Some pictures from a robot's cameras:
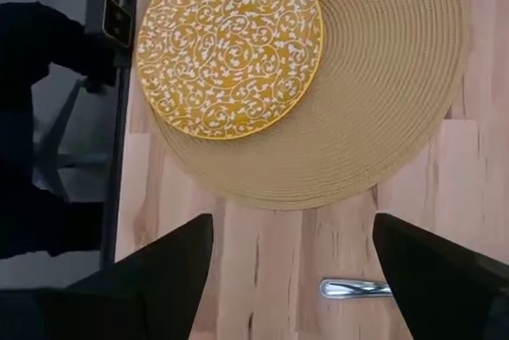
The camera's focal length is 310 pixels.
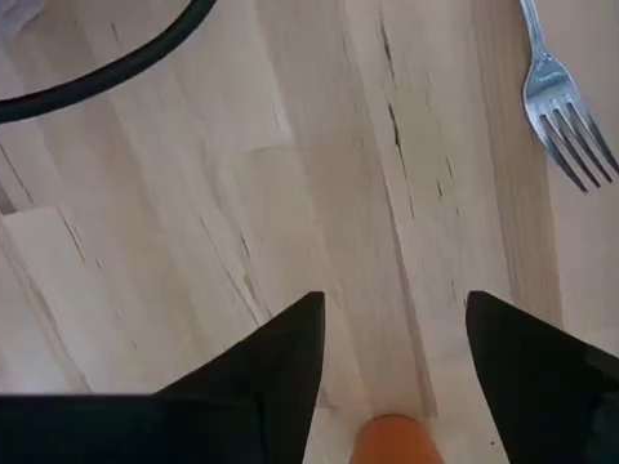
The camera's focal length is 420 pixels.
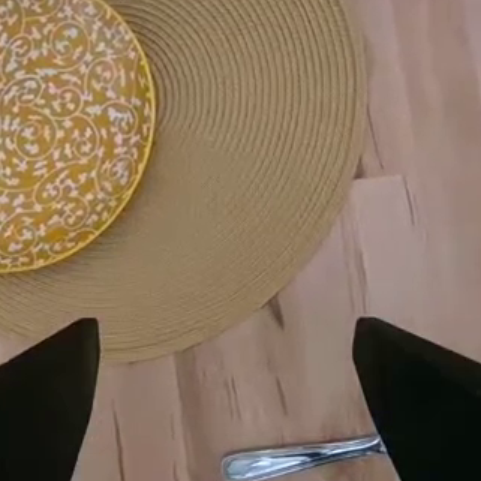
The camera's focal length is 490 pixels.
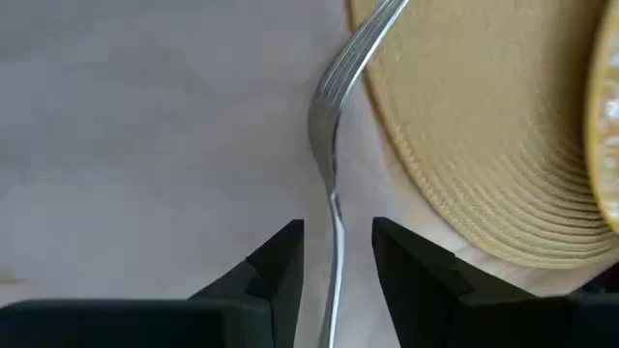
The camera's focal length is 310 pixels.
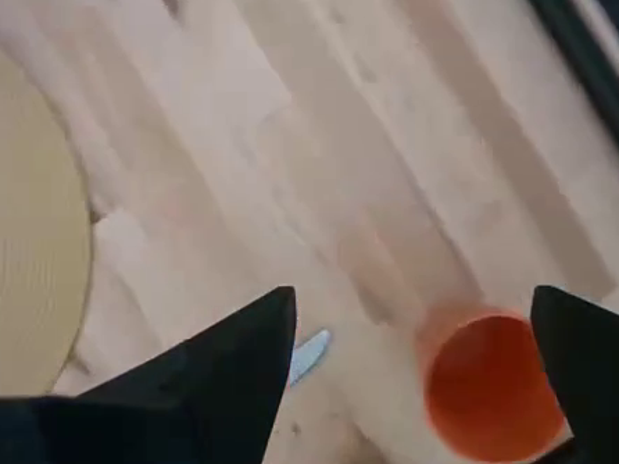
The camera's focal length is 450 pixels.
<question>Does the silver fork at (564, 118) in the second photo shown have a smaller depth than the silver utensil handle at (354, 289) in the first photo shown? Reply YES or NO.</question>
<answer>YES</answer>
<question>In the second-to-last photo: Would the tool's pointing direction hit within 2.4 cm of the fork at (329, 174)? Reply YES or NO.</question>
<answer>YES</answer>
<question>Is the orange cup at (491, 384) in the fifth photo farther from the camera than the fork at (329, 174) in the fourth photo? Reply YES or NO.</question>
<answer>YES</answer>
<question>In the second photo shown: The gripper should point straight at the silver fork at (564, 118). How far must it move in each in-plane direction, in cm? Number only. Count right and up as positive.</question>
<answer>[9.9, 3.6]</answer>
